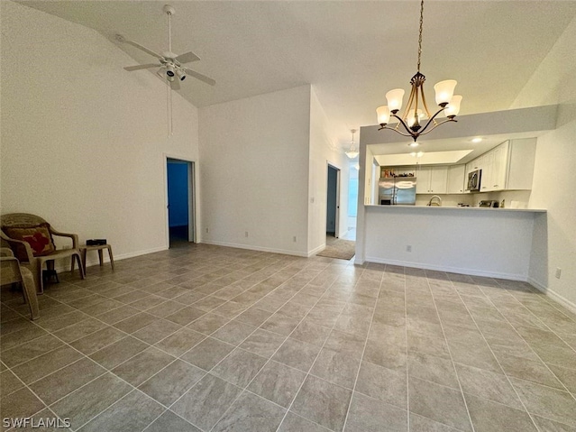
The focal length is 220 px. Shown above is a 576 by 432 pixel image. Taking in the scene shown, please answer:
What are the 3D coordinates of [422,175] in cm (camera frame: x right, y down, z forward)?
(379, -114, 618)

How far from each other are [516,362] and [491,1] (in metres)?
3.68

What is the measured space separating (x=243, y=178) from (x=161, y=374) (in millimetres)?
4133

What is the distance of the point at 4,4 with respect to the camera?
282 centimetres

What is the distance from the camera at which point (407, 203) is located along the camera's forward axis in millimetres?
6180

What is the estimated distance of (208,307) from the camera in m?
2.44

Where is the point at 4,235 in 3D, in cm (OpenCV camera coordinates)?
(-352, 25, 272)

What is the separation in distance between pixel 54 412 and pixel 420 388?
2.18 metres

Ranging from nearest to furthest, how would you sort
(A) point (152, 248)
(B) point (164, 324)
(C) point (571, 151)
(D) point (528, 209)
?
1. (B) point (164, 324)
2. (C) point (571, 151)
3. (D) point (528, 209)
4. (A) point (152, 248)

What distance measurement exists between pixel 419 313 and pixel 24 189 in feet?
17.5

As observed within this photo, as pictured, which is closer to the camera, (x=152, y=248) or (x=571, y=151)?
(x=571, y=151)

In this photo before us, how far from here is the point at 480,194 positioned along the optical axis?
17.0 ft

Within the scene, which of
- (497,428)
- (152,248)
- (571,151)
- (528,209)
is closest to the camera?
(497,428)

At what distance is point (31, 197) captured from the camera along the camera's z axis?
3141mm

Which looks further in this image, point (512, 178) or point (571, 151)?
point (512, 178)

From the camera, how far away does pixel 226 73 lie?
4241mm

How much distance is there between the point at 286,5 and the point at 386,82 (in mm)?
2091

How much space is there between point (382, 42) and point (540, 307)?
388 centimetres

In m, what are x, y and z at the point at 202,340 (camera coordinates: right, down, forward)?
(-0.73, 1.06, 1.87)

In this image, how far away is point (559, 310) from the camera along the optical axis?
244 cm

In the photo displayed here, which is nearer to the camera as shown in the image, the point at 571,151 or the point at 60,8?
the point at 571,151

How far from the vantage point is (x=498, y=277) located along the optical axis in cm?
341

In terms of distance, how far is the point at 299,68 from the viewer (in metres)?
3.88
